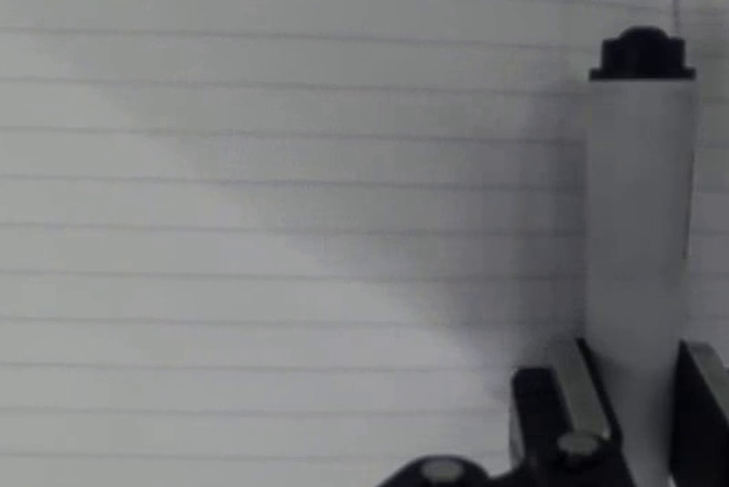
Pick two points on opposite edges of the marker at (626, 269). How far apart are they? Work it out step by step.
Actual size ≈ 1.7 cm
Edge pixels: (582, 268), (685, 272)
Size in pixels = √((685 - 582)² + (272 - 268)²) = 103 px
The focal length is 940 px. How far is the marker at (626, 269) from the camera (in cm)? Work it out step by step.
Depth = focal length · actual size / size in pixels = 940 · 1.7 / 103 = 15.5 cm
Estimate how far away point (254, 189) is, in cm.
16.5
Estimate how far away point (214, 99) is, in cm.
16.2
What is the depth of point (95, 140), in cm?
16.1
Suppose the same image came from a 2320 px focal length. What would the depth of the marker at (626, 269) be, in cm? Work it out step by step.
Depth = focal length · actual size / size in pixels = 2320 · 1.7 / 103 = 38.3 cm
